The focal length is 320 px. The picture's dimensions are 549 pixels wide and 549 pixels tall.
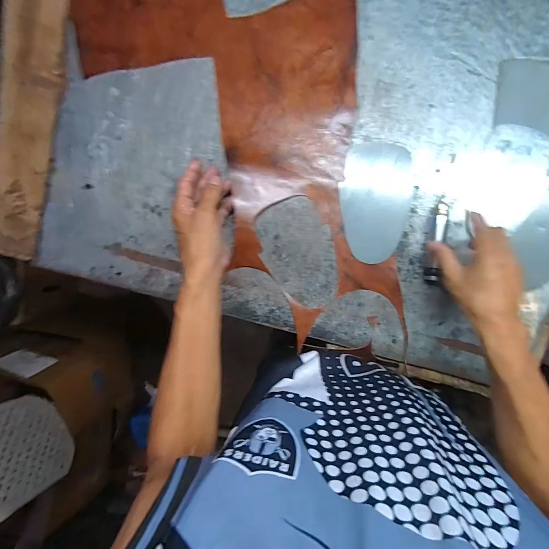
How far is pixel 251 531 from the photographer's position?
7.59 inches

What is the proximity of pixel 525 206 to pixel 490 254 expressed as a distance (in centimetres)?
14.6

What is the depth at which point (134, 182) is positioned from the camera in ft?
1.635

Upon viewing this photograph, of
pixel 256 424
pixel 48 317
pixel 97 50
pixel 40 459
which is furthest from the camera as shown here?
pixel 48 317

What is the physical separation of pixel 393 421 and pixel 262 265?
0.277m

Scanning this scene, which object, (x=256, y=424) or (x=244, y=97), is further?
(x=244, y=97)

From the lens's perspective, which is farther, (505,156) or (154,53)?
(154,53)

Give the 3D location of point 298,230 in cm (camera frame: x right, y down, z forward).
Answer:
(4.0, -6.3, 47.1)

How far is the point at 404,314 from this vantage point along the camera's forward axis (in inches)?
17.89

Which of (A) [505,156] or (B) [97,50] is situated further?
(B) [97,50]

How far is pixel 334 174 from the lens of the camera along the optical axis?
1.484 feet

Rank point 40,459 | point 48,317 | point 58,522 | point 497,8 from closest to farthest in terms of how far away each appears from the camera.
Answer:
point 497,8, point 40,459, point 58,522, point 48,317

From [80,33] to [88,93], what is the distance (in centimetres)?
7.1

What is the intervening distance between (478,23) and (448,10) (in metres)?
0.043

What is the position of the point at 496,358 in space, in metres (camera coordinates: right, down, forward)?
(0.257, 0.097, 0.329)

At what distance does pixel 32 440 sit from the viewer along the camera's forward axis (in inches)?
37.27

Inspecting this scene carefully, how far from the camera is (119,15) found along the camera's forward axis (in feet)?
1.551

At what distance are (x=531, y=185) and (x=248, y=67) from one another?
42.7 cm

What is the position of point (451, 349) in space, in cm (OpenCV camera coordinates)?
(27.3, 11.5, 44.7)

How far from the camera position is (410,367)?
1.510 feet

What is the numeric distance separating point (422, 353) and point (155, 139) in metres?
0.504

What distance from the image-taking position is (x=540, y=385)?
313mm

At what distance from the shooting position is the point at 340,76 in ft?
1.431
